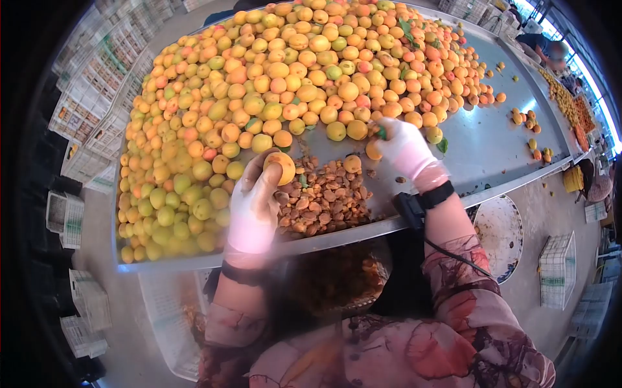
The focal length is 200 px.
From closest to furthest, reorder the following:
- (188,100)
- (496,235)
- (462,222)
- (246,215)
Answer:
(246,215)
(462,222)
(188,100)
(496,235)

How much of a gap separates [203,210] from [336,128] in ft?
1.065

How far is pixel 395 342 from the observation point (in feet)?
0.654

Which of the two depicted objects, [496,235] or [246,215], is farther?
[496,235]

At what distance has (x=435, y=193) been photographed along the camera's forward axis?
269mm

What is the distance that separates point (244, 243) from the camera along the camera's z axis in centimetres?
23.7

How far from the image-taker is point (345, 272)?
612 millimetres

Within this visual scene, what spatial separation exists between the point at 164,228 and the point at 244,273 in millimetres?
258

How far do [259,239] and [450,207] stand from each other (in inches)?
11.14

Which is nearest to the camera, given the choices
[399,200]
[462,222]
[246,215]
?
[246,215]

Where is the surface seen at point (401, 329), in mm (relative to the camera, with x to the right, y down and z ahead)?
(105, 179, 218)

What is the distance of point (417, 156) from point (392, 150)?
46 mm

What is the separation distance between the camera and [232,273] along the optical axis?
0.244m

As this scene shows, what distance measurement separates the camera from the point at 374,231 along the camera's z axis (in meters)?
0.351

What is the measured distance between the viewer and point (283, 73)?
0.378 m

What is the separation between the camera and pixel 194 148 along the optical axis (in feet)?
1.201

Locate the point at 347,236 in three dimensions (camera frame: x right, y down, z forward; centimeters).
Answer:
(4.0, 6.4, 35.3)

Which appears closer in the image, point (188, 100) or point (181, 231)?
point (181, 231)

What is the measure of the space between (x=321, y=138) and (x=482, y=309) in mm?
468

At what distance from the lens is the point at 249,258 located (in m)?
0.243

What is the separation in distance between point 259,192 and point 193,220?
22.3 centimetres

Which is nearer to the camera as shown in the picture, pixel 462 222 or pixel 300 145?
pixel 462 222

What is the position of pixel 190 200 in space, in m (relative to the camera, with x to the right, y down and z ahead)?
(-0.276, 0.001, 0.342)
